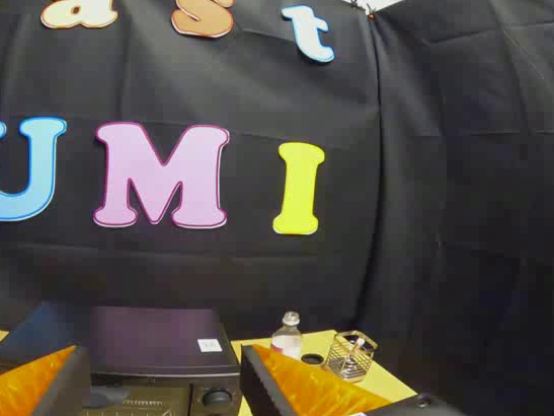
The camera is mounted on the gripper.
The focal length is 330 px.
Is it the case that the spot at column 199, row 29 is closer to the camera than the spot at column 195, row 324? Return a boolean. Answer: False
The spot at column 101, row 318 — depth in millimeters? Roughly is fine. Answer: ~442 mm.
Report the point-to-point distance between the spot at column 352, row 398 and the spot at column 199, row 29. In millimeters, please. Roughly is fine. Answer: ~1064 mm.
